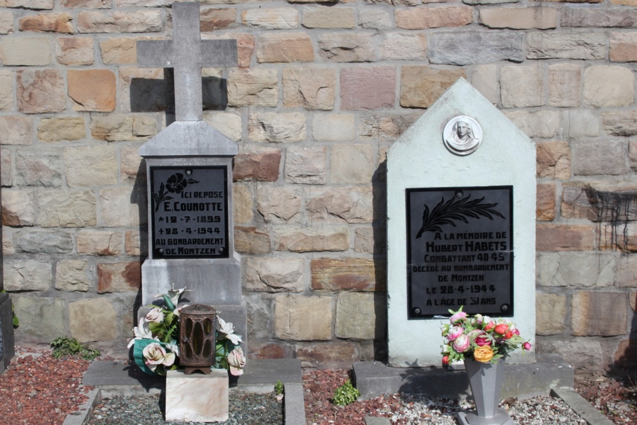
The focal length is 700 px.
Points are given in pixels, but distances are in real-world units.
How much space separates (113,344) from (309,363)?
1490mm

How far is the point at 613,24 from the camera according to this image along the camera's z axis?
5113mm

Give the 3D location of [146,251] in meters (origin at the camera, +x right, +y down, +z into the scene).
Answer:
(-1.28, 0.29, 5.23)

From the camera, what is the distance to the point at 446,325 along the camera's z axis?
4203 millimetres

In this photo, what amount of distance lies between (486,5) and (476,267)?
190 centimetres

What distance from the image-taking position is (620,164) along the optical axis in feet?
17.0

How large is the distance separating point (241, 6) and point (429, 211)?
6.60ft

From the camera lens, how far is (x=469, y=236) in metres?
4.88

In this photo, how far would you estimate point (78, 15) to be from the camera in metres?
5.13

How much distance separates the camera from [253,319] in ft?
17.1

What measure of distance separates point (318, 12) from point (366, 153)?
109 centimetres

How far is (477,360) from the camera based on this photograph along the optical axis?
159 inches

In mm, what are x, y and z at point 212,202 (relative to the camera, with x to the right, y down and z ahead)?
(-736, -66, 4867)

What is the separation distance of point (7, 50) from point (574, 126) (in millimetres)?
4213

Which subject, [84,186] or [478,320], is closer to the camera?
[478,320]

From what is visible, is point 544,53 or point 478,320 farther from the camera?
point 544,53

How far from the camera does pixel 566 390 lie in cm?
477

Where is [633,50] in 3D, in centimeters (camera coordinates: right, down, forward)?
(231, -119, 513)

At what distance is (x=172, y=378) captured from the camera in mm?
4227

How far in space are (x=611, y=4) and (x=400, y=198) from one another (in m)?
2.12
